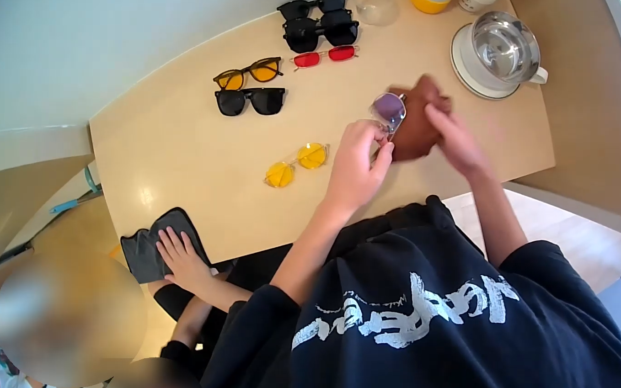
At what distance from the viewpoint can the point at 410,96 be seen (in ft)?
1.075

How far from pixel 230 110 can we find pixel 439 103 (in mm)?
416

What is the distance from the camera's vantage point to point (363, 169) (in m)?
0.352

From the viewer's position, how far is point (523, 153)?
47.1 cm

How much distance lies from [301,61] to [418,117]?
29.4cm

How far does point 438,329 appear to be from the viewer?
185 mm

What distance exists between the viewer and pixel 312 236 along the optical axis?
1.235 ft

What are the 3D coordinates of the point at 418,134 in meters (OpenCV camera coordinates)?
(0.142, -0.081, 0.348)

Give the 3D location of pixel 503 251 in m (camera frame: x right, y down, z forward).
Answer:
(0.258, 0.076, 0.308)

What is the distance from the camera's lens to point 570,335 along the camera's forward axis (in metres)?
0.129

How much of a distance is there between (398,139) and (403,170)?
0.193 meters

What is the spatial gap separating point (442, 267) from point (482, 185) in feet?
0.474

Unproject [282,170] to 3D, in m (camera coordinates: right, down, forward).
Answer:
(-0.056, -0.047, 0.564)

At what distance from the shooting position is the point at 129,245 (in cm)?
62.6

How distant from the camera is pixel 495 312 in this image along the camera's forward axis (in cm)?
18.0

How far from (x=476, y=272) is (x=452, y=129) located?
0.182 m

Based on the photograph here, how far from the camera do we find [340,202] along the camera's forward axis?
36.0 centimetres
